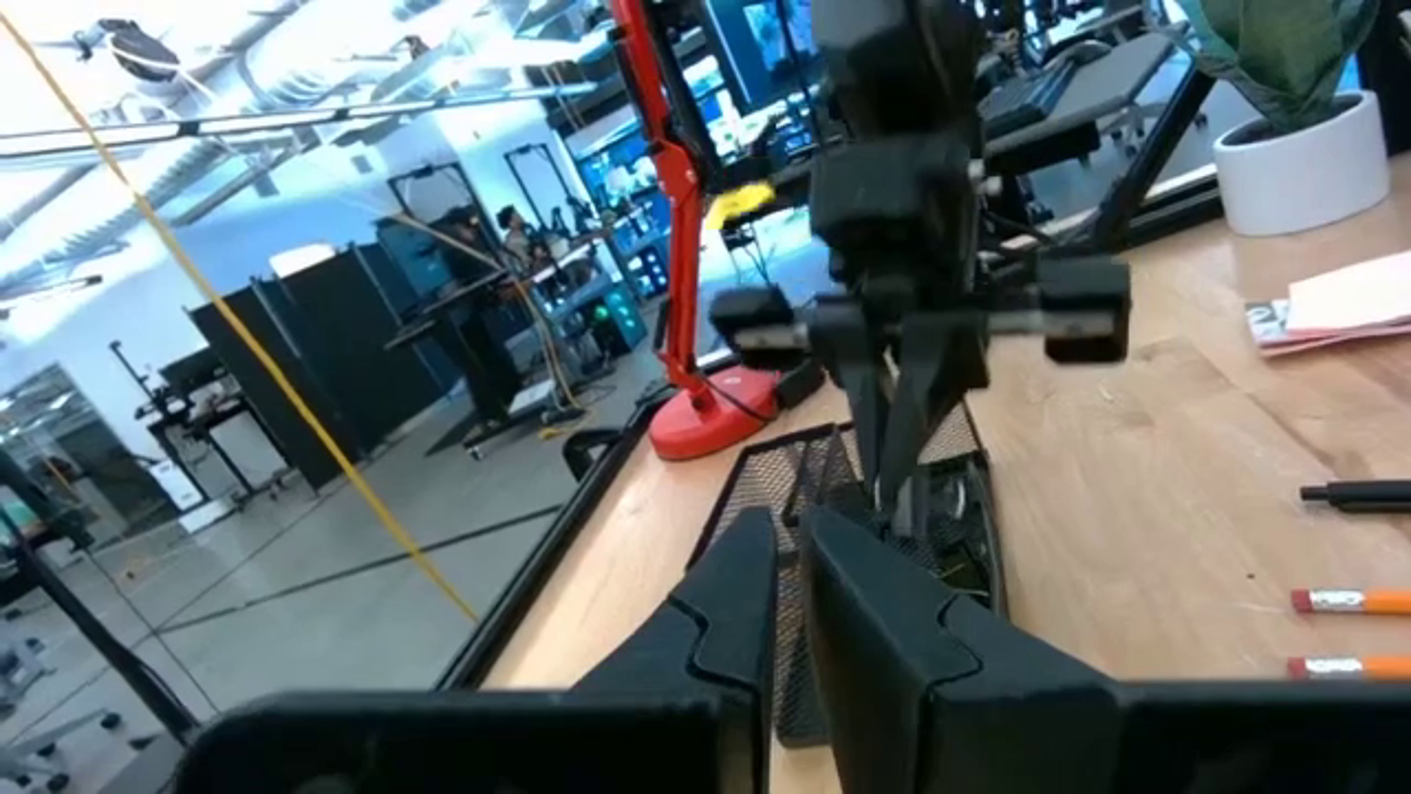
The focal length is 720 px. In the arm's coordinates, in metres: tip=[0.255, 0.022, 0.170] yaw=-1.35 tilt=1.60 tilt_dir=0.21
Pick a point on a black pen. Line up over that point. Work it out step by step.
Black pen: pixel (1359, 495)
Spot straight below the gripper: below the image
Gap right in the image: about 0.201 m
Gap up in the image: about 0.167 m
Image right, in the arm's axes = (cos(yaw), sin(yaw)) = (cos(-1.35), sin(-1.35)) = (0.219, -0.976)
Image up, in the arm's axes = (-sin(yaw), cos(yaw)) = (0.976, 0.219)
Move = gap right * image right + gap up * image up = 0.201 * (0.219, -0.976) + 0.167 * (0.976, 0.219) = (0.207, -0.160) m
Target = tip + move = (0.255, 0.022) + (0.207, -0.160) = (0.462, -0.138) m
Distance to move = sqrt(0.207^2 + (-0.160)^2) = 0.262 m
Lined up before moving (within 0.02 m)? 0.262 >= 0.02, so no
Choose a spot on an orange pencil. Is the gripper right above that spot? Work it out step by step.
Orange pencil: pixel (1374, 603)
Spot straight below the gripper: below the image
Gap right in the image: about 0.165 m
Gap up in the image: about 0.118 m
Image right, in the arm's axes = (cos(yaw), sin(yaw)) = (cos(-1.35), sin(-1.35)) = (0.219, -0.976)
Image up, in the arm's axes = (-sin(yaw), cos(yaw)) = (0.976, 0.219)
Move = gap right * image right + gap up * image up = 0.165 * (0.219, -0.976) + 0.118 * (0.976, 0.219) = (0.151, -0.135) m
Target = tip + move = (0.255, 0.022) + (0.151, -0.135) = (0.406, -0.113) m
Distance to move = sqrt(0.151^2 + (-0.135)^2) = 0.203 m
Lined up (within 0.02 m)? 0.203 >= 0.02, so no
